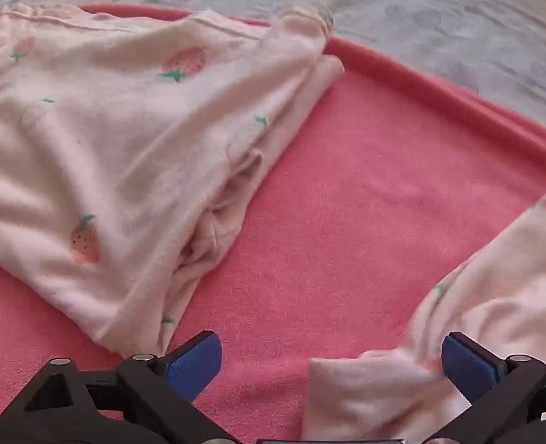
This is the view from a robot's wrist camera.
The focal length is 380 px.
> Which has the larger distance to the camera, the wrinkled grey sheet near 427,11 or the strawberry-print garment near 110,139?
The wrinkled grey sheet.
